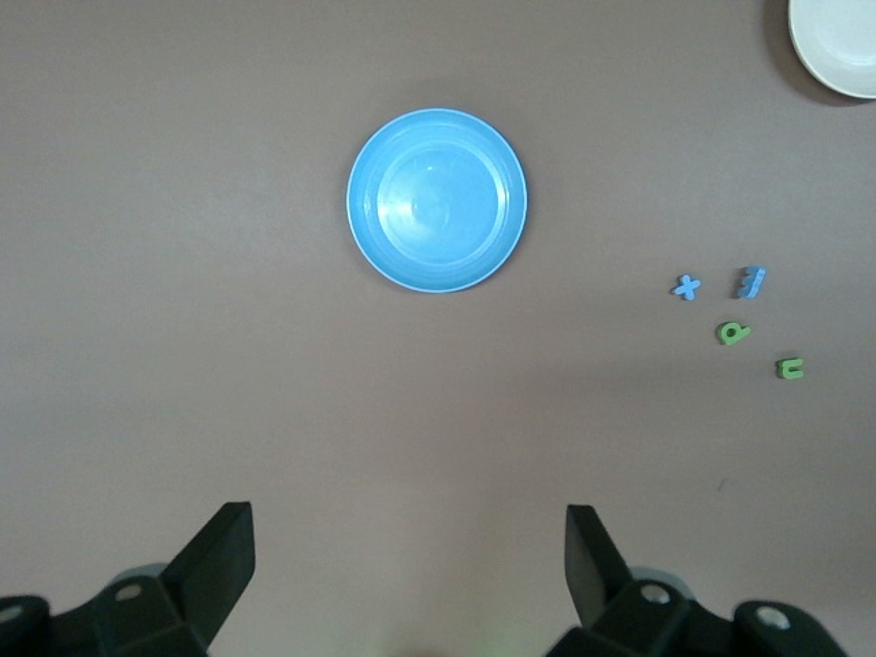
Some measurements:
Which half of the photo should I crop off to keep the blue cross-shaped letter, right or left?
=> left
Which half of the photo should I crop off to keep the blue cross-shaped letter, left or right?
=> left
